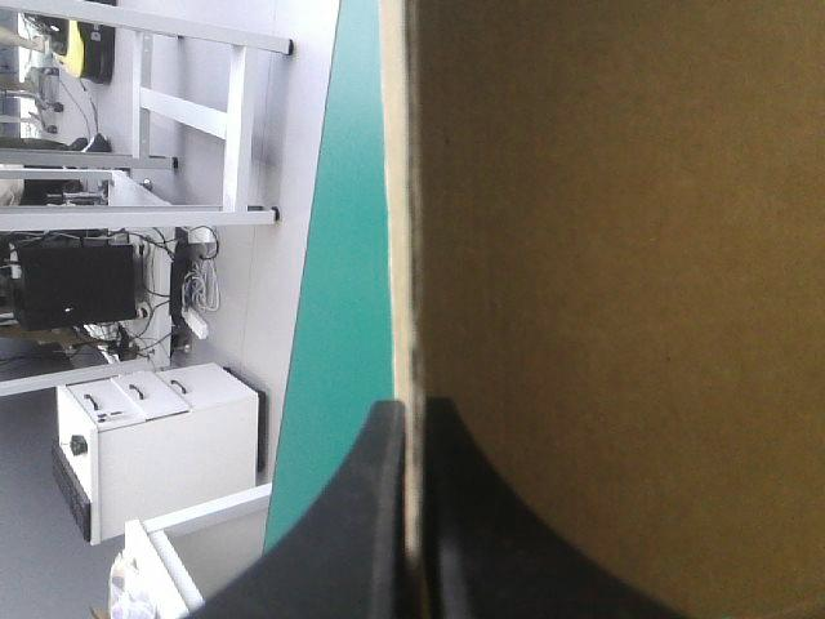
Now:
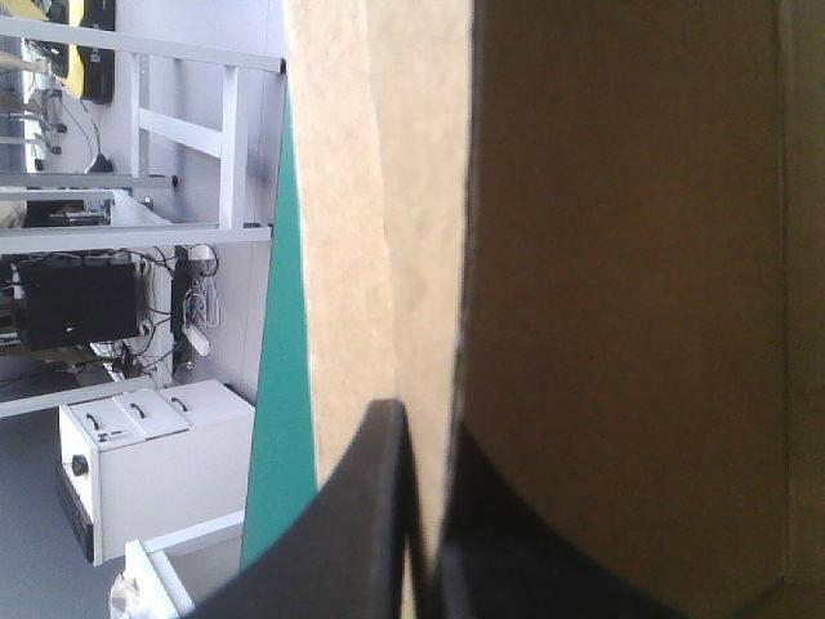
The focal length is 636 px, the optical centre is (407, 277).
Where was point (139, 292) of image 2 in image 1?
[138, 274]
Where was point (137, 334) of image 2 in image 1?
[135, 316]
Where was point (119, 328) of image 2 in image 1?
[117, 309]
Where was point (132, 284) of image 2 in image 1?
[130, 265]
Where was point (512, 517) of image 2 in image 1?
on the gripper
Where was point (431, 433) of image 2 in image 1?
moved
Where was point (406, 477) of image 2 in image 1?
on the gripper
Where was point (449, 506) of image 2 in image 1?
on the gripper
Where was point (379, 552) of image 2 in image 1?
on the gripper
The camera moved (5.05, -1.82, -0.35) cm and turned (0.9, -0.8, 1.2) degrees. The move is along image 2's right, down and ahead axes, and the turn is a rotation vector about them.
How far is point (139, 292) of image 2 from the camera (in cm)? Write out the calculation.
In image 1: (138, 274)
Lens distortion: small
With the camera's turn undone = (138, 274) rotated by (-0.9, 0.8, -1.2) degrees = (148, 289)
Disparity in x = 148 - 139 = 9 px, too small to triangulate
Estimated depth ≈ 336.6 cm
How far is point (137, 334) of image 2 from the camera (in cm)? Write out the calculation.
In image 1: (135, 316)
Lens distortion: small
With the camera's turn undone = (135, 316) rotated by (-0.9, 0.8, -1.2) degrees = (146, 331)
Disparity in x = 146 - 137 = 9 px, too small to triangulate
Estimated depth ≈ 339.4 cm
